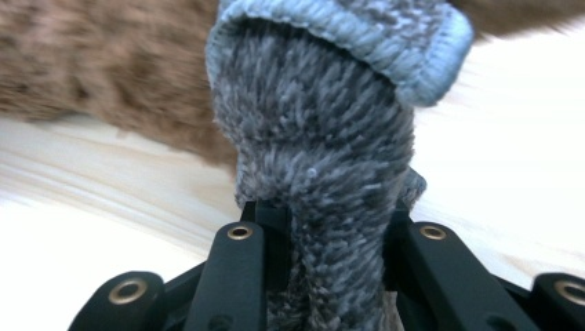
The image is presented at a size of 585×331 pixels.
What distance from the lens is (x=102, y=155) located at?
0.168 m

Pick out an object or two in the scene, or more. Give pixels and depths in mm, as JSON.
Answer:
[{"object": "grey fuzzy knitted sleeve-like garment", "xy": [324, 138], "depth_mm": 66}]

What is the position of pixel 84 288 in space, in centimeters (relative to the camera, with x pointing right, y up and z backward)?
(-9.6, -5.8, -13.8)

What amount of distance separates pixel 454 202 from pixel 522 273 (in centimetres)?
4.2

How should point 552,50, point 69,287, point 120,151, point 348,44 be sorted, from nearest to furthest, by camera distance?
point 348,44, point 69,287, point 120,151, point 552,50

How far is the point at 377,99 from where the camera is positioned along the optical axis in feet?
0.201

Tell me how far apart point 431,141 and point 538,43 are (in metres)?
0.116

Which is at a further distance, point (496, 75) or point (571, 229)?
point (496, 75)

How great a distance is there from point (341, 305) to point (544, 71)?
0.213m

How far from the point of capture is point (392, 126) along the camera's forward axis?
0.207ft

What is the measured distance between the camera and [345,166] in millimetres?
67

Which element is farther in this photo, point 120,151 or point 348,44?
point 120,151

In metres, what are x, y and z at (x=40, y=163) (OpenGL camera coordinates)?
(-0.141, 0.001, -0.166)

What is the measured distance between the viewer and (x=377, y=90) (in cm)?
6.1

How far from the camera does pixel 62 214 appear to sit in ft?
0.504

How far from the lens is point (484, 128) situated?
173mm

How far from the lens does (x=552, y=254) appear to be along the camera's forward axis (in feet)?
0.468
